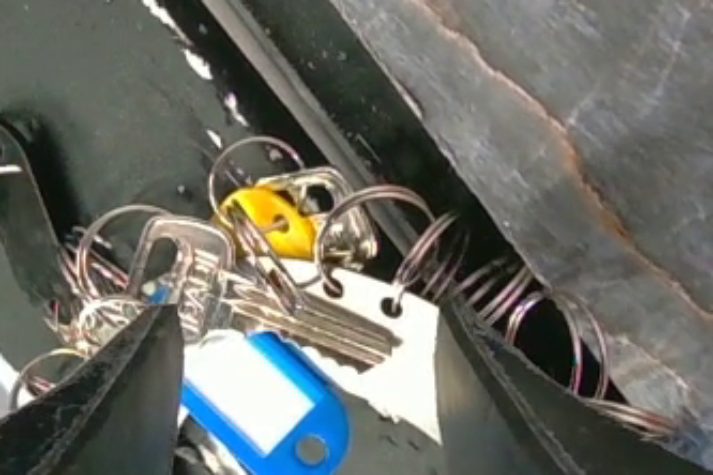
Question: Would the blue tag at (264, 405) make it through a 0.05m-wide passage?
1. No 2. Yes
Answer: 2.

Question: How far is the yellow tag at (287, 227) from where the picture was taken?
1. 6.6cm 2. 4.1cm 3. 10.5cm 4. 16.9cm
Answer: 4.

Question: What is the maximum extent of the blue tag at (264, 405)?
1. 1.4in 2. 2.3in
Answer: 1.

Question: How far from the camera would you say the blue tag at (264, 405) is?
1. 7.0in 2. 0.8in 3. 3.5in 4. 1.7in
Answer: 1.

